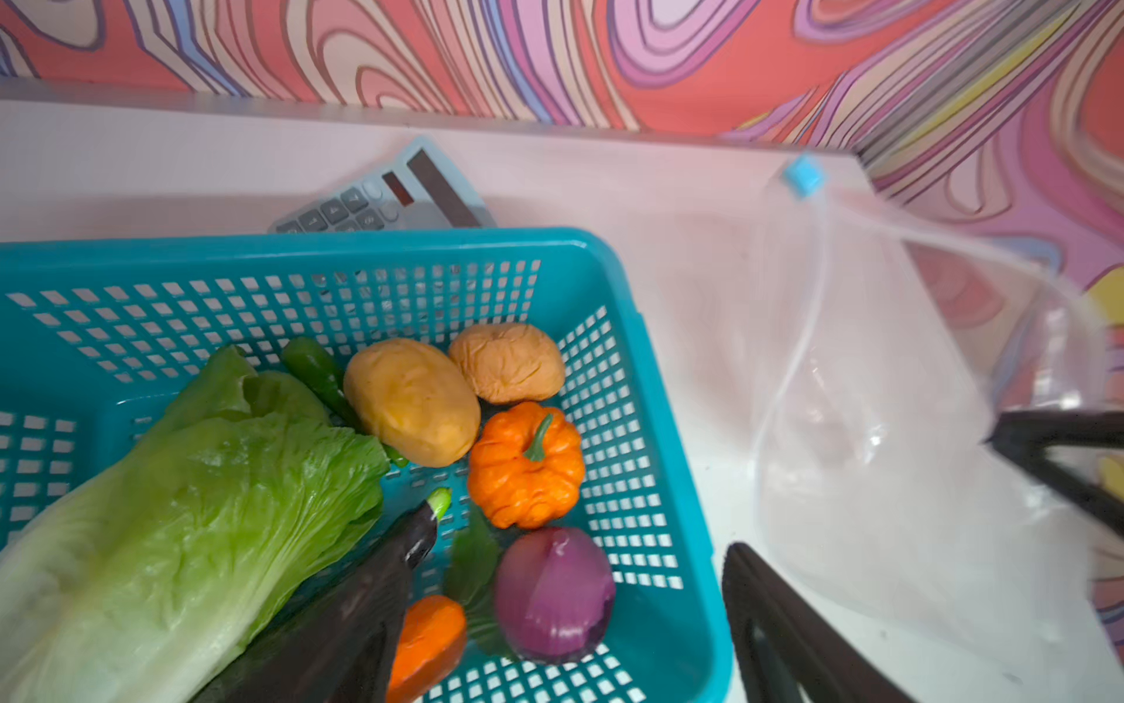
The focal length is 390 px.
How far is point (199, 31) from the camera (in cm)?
30.9
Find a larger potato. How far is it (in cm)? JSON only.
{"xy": [407, 391], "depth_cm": 23.9}
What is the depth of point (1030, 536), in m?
0.447
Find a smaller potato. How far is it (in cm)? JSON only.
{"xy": [509, 359], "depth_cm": 26.5}
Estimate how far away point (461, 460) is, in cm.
29.3
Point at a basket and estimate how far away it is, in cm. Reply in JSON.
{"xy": [119, 316], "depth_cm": 20.0}
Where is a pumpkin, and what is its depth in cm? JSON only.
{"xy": [524, 460], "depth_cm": 25.6}
